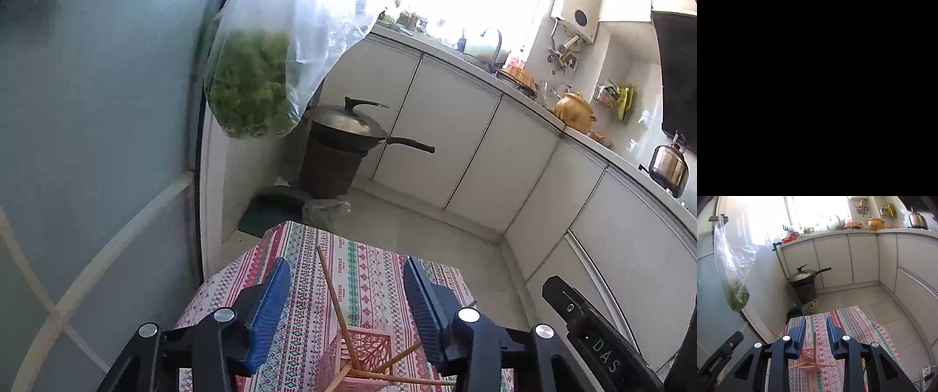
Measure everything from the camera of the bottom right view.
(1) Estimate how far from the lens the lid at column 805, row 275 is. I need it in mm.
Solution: 921 millimetres
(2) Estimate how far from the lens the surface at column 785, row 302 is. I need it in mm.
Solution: 996 millimetres
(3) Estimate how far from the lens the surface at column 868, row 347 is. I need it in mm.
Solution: 70 millimetres
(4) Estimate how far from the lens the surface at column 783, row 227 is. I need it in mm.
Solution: 1127 millimetres
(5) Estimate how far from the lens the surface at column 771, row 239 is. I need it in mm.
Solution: 815 millimetres
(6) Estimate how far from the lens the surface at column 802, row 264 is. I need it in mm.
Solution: 1128 millimetres
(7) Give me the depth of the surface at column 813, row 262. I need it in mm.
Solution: 1114 millimetres
